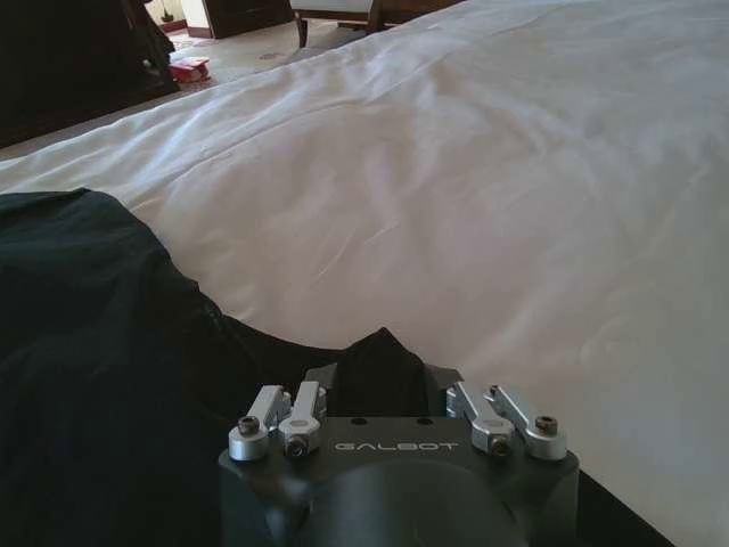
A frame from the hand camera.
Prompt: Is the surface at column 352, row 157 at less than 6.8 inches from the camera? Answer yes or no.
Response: No

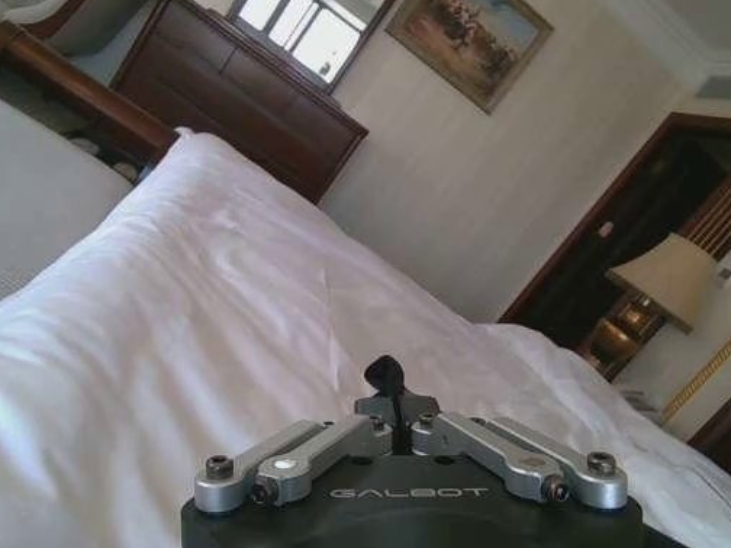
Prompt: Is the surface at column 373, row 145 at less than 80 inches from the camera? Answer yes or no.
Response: No

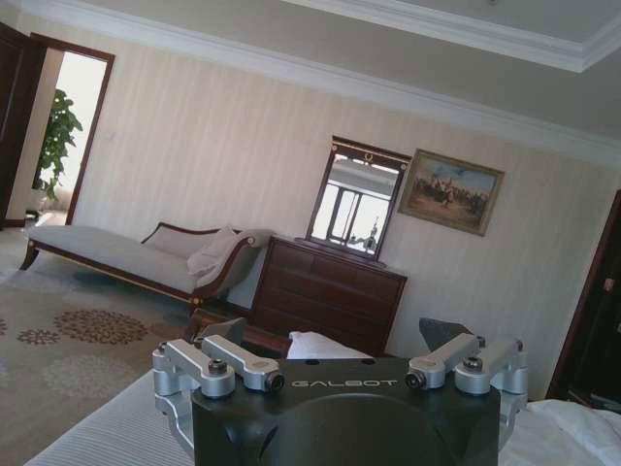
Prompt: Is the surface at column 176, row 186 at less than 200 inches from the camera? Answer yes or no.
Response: Yes

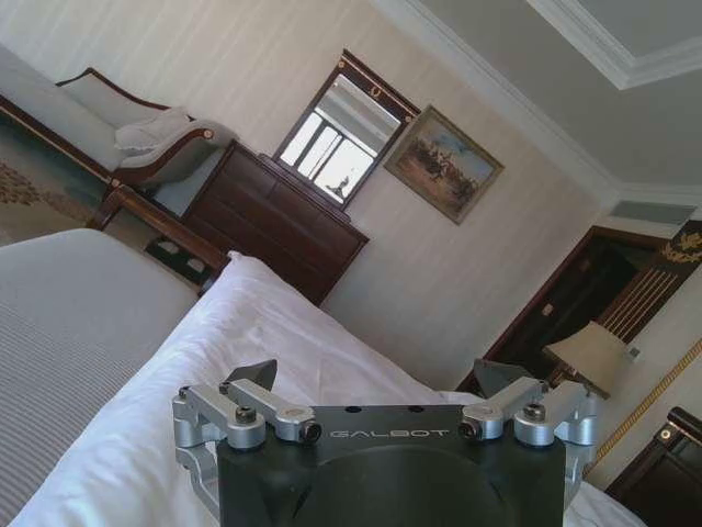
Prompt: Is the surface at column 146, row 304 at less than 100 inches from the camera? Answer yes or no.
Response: Yes

